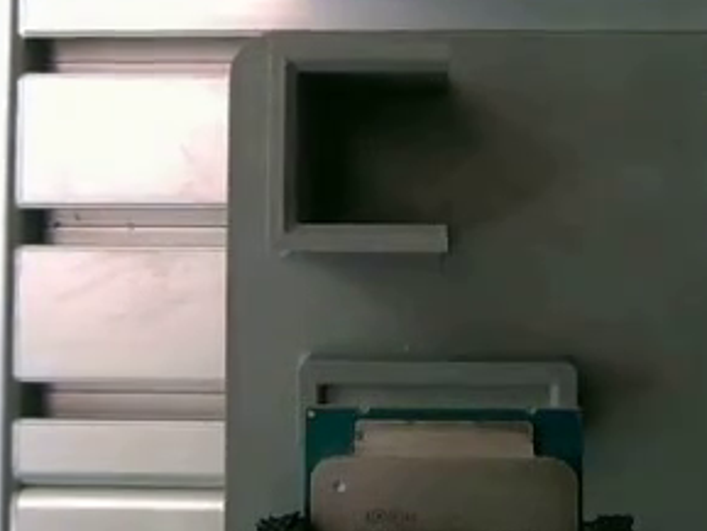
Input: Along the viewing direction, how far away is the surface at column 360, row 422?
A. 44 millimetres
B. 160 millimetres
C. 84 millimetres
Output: B.
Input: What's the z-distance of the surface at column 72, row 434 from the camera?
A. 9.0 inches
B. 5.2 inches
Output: A.
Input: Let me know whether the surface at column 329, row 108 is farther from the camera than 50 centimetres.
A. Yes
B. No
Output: B.
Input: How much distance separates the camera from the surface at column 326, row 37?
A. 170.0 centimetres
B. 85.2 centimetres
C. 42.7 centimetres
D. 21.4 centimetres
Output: D.
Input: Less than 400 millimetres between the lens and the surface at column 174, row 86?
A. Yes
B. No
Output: A.
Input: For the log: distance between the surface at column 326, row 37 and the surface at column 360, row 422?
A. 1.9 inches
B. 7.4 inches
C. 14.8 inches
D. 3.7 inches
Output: D.
